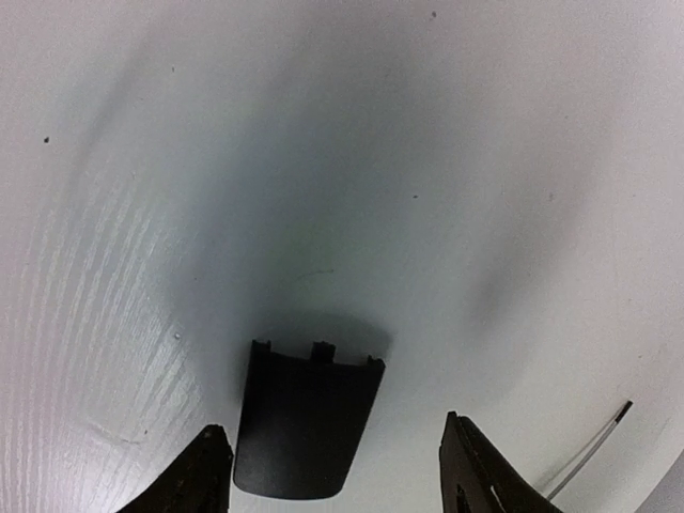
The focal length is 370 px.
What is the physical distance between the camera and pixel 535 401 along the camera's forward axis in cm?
12.3

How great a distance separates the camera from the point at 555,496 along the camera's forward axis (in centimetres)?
14.7

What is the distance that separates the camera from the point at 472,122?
0.10m

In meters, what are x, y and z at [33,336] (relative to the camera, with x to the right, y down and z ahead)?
(-0.094, 0.025, 0.086)

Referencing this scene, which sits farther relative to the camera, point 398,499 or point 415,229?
point 398,499

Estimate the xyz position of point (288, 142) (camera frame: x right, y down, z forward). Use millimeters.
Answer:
(-12, -29, 88)

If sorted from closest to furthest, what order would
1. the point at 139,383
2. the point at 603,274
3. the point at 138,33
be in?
the point at 138,33
the point at 139,383
the point at 603,274

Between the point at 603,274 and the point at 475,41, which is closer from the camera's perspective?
the point at 475,41

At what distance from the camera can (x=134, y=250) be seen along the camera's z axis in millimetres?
87

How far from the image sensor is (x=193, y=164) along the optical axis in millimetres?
85

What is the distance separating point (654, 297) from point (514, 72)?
4.98 inches

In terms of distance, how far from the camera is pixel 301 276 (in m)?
0.10

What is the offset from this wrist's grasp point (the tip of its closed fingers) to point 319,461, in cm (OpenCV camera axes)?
(-0.4, 1.3, 1.2)

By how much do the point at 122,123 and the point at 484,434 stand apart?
0.516 feet

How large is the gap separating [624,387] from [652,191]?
0.315 feet

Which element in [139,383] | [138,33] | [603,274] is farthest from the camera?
[603,274]

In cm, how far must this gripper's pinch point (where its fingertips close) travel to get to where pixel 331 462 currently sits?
1.9

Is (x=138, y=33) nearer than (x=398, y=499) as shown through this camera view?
Yes

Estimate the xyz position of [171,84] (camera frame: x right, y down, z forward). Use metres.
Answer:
(-0.041, -0.044, 0.080)

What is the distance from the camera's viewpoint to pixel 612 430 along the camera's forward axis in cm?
14.3

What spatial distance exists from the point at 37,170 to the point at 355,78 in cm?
9.1

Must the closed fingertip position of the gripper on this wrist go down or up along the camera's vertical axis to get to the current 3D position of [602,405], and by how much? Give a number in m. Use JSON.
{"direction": "down", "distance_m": 0.019}

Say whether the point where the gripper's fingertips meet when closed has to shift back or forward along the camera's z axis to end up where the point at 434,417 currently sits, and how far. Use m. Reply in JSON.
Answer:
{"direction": "forward", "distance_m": 0.022}

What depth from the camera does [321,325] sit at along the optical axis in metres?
0.10

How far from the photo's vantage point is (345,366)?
0.10 metres

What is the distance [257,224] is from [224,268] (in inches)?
0.56

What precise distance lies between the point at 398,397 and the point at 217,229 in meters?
0.07
